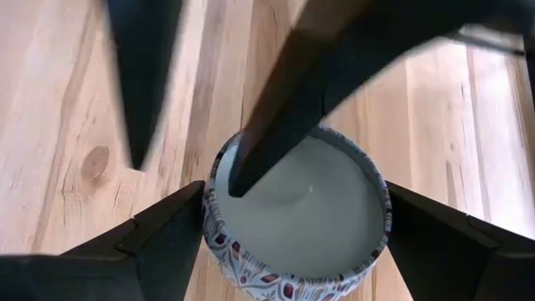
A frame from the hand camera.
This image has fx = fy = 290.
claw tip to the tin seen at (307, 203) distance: 17 mm
